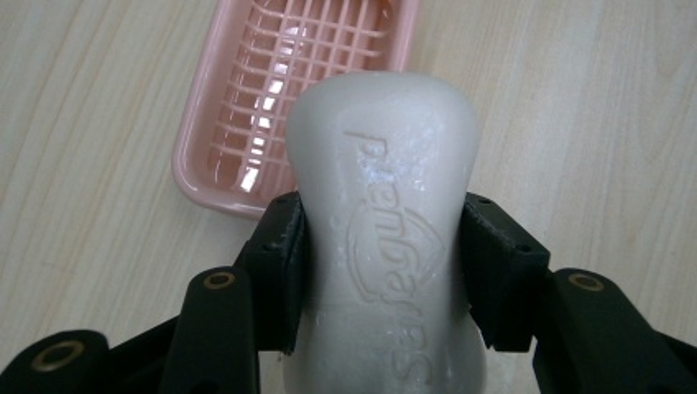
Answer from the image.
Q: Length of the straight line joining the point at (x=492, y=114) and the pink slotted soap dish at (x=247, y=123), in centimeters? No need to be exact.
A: Approx. 12 centimeters.
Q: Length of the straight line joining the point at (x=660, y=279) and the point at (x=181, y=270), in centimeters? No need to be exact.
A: Approx. 22 centimeters.
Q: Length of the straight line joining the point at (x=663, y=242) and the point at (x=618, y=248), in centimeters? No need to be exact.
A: Approx. 2 centimeters.
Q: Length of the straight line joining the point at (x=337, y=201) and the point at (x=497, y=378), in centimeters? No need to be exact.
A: Approx. 14 centimeters.
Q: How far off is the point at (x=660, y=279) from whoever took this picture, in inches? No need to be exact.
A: Approx. 6 inches.
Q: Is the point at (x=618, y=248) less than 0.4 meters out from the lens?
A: Yep.
